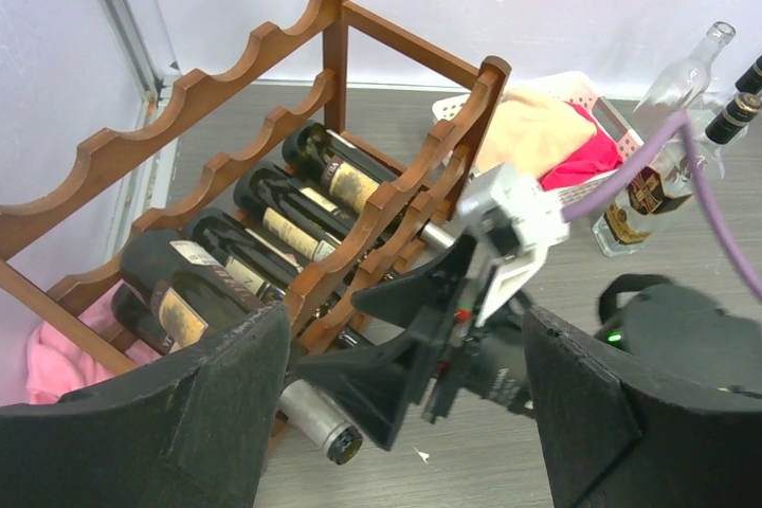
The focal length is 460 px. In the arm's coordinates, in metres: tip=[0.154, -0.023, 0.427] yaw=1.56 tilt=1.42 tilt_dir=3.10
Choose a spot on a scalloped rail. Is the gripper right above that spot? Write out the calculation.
Scalloped rail: pixel (4, 227)
Spot straight below the gripper: (373, 410)
Gap right in the image ≈ -0.260 m
Gap up in the image ≈ 0.120 m
Image right, in the arm's axes = (cos(yaw), sin(yaw)) = (cos(1.56), sin(1.56)) = (0.011, 1.000)
Image up, in the arm's axes = (-sin(yaw), cos(yaw)) = (-1.000, 0.011)
Move = gap right * image right + gap up * image up = -0.260 * (0.011, 1.000) + 0.120 * (-1.000, 0.011) = (-0.123, -0.259) m
Target = tip + move = (0.154, -0.023) + (-0.123, -0.259) = (0.031, -0.282) m
Distance to move = sqrt((-0.123)^2 + (-0.259)^2) = 0.287 m
Lined up (within 0.02 m)? 0.287 >= 0.02, so no
